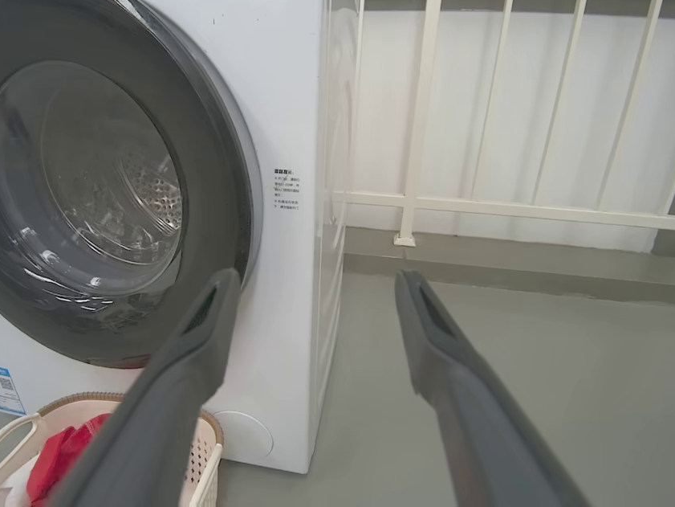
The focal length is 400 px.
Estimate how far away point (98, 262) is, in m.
0.57
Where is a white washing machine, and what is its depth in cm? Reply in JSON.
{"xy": [117, 62], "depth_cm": 39.9}
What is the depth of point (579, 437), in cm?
65.2
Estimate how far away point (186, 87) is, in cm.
37.4
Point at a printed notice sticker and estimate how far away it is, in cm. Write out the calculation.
Pixel: (285, 180)
Edges: (287, 169), (287, 209)
Size in pixels = 209 − 169 = 40 px
Physical size ≈ 4.5 cm
Depth = focal length × physical size ÷ size in pixels = 400 × 4.5 ÷ 40 = 45.0 cm
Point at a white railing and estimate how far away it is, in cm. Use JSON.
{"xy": [578, 214], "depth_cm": 115.4}
